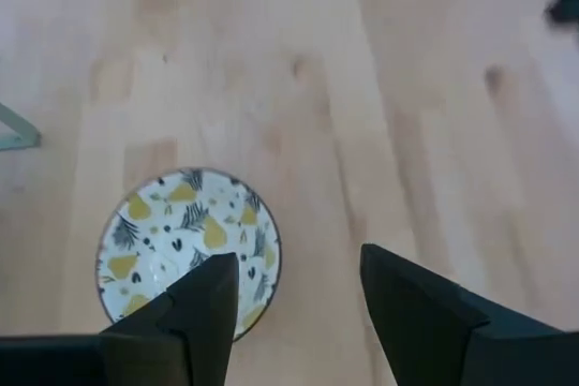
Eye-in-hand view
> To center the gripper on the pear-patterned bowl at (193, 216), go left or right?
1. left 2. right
1
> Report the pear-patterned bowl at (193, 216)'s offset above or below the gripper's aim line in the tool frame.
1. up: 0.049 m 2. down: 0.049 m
2
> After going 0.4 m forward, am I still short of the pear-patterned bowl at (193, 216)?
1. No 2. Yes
1
